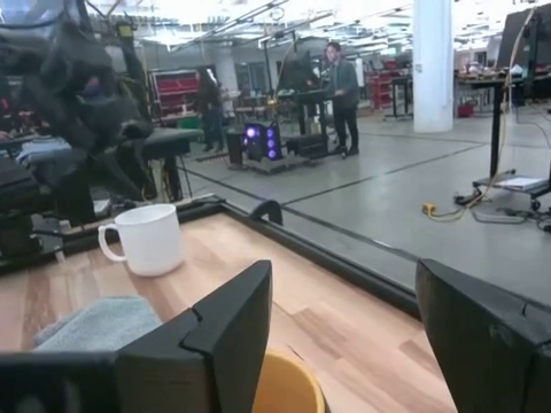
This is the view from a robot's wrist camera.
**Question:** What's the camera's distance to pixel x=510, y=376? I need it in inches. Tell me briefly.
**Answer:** Seen from the camera, pixel x=510, y=376 lies at a depth of 2.4 in.

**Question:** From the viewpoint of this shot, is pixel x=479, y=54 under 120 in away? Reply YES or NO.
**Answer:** NO

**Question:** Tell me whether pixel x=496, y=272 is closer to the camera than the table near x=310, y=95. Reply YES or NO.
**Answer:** YES

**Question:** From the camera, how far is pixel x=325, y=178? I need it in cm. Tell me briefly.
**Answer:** From where the picture was taken, pixel x=325, y=178 is about 455.5 cm away.

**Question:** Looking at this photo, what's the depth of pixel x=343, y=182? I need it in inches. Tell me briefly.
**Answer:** In camera coordinates, pixel x=343, y=182 has a depth of 168.6 in.

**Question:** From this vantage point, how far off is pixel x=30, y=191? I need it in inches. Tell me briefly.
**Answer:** Along the camera's viewing axis, pixel x=30, y=191 is 25.9 in out.

